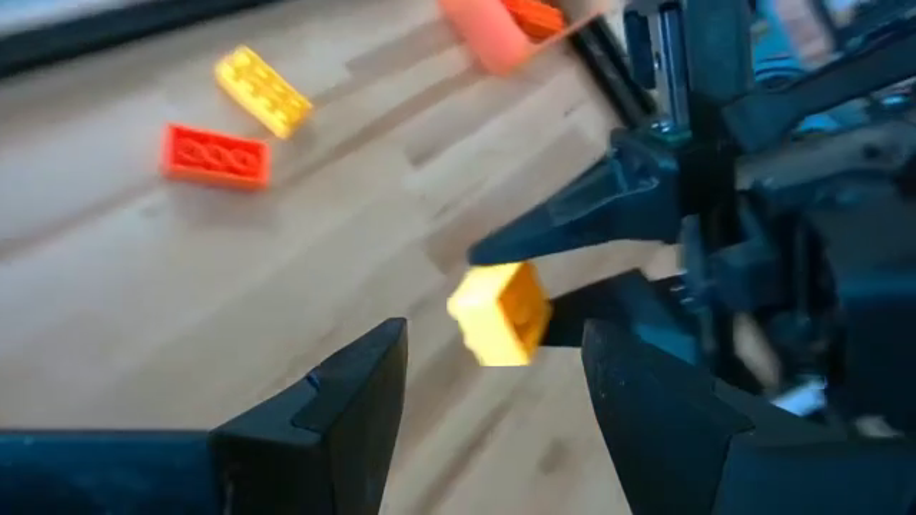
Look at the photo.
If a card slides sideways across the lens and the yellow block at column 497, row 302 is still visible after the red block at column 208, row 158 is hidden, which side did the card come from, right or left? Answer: Left.
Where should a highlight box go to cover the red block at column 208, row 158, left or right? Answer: Left.
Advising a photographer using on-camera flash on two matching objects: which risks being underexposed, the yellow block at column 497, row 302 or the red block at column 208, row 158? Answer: The red block.
